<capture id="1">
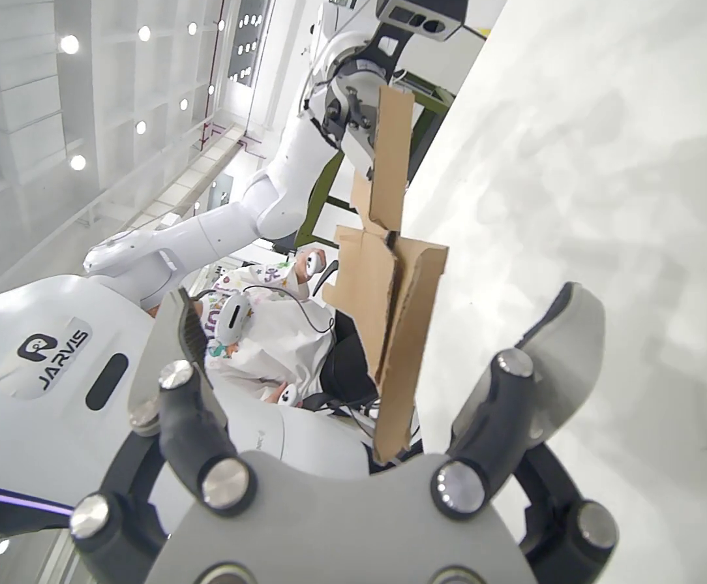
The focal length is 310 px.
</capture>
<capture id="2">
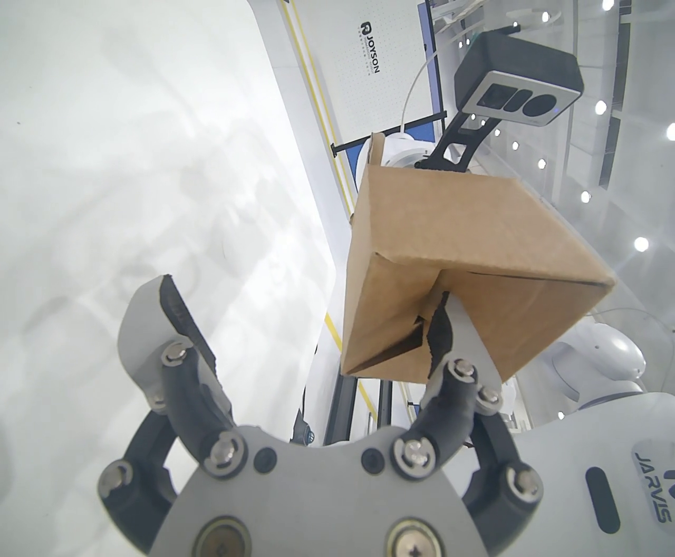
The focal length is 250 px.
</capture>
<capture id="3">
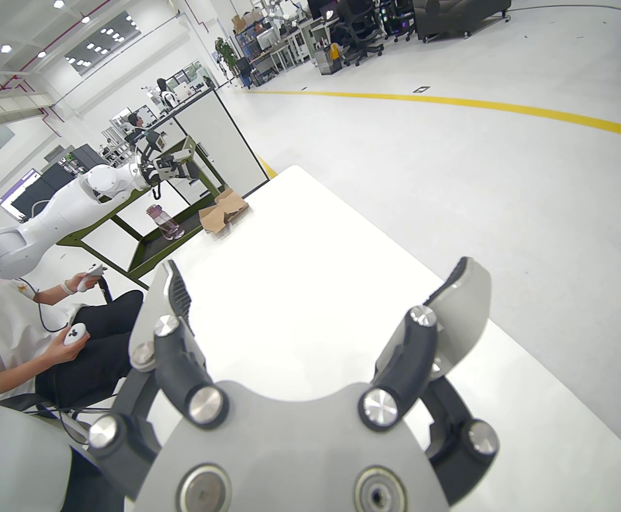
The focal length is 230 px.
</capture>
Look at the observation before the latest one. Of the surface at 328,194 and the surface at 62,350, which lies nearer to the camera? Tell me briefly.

That's the surface at 62,350.

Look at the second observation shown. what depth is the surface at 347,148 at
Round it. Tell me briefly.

Depth: 108 inches.

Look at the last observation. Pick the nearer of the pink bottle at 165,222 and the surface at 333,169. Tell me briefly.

That would be the pink bottle at 165,222.

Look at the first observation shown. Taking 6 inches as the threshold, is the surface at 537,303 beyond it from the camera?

yes

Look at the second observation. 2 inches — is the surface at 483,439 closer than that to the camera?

no

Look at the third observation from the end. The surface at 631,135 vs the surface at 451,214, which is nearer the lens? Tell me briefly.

It's the surface at 631,135.

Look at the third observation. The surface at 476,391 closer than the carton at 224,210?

yes

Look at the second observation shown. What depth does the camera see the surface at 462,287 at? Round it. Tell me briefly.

It's 4 inches away.

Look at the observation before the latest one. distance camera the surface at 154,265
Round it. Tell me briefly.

Around 9 inches.

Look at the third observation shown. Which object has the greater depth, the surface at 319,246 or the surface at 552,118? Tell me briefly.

It's the surface at 552,118.

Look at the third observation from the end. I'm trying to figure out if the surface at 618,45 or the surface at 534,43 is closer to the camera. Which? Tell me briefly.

The surface at 618,45 sits closer.

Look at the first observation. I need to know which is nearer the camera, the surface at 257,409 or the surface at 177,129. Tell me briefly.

The surface at 257,409 is nearer the lens.

